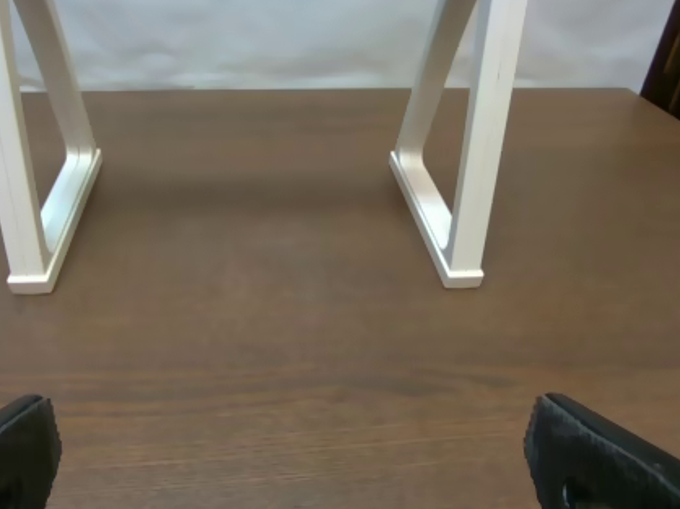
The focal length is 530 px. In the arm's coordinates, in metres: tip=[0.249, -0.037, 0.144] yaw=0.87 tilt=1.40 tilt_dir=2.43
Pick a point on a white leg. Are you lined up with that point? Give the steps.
White leg: at (480, 160)
Spot straight below the gripper: below the image
Error right in the image ~ 0.118 m
Error up in the image ~ 0.234 m
Image right, in the arm's axes = (cos(yaw), sin(yaw)) = (cos(0.87), sin(0.87)) = (0.645, 0.764)
Image up, in the arm's axes = (-sin(yaw), cos(yaw)) = (-0.764, 0.645)
Move = error right * image right + error up * image up = 0.118 * (0.645, 0.764) + 0.234 * (-0.764, 0.645) = (-0.103, 0.241) m
Target = tip + move = (0.249, -0.037) + (-0.103, 0.241) = (0.146, 0.204) m
Length of the move = sqrt((-0.103)**2 + 0.241**2) = 0.262 m
Lined up (within 0.02 m)? 0.262 >= 0.02, so no
